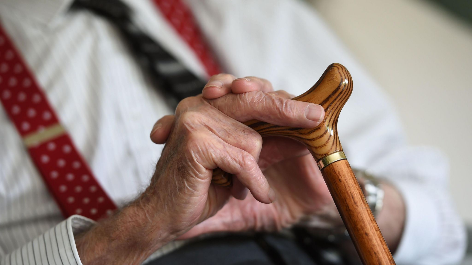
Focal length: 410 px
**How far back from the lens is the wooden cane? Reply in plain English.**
Roughly 28.5 cm from the viewpoint.

